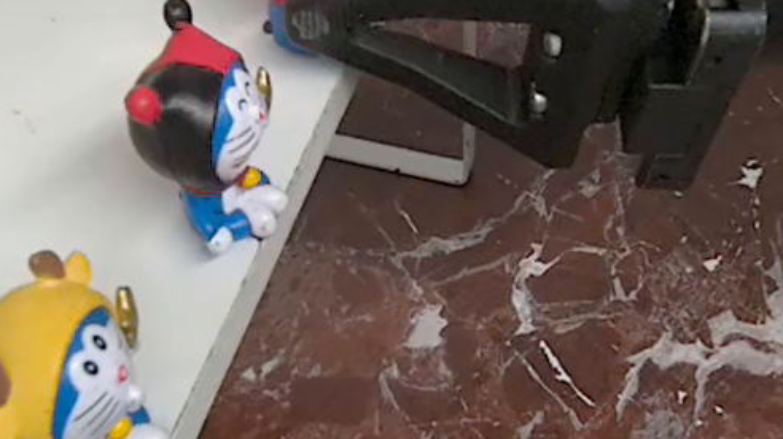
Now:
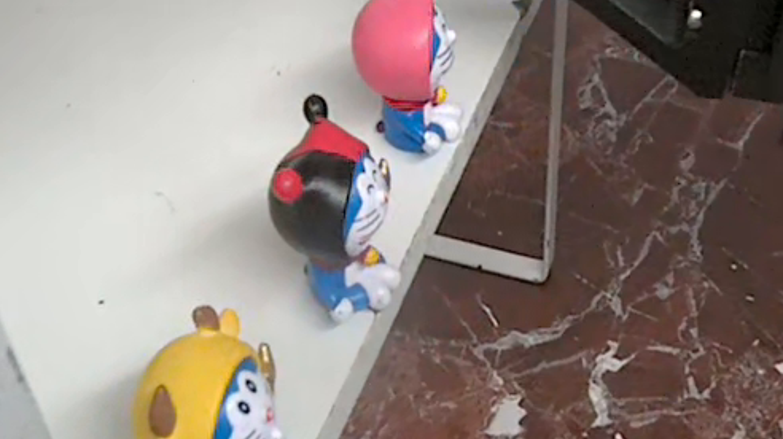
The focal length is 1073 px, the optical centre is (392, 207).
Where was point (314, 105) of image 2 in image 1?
[175, 10]
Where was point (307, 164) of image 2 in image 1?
[168, 79]
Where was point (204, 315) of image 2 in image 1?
[45, 262]
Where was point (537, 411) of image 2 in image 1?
[458, 320]
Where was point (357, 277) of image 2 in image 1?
[236, 202]
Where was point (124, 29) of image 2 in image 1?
out of view
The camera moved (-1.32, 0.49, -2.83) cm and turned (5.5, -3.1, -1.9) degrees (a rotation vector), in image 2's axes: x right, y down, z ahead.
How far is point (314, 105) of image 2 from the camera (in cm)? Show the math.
In image 1: (175, 10)
Lens distortion: small, but non-square pixels can throw off triangulation
Estimated depth: about 25.7 cm
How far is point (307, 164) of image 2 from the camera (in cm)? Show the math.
In image 1: (168, 79)
Lens distortion: small
Corrected for the turn = (168, 79) rotated by (-5.5, 3.1, 1.9) degrees = (232, 177)
Disparity in x = 232 - 307 = -75 px
Pixels from centre = 232 - 392 = -160 px
Depth = (focal length * move right - pixels from centre * move ahead) / disparity = (1073 * (-1.32) - (-160) * (-2.83)) / (-75) = (-1416.36 - 452.8) / (-75) = -1869.16 / (-75) = 24.9 cm
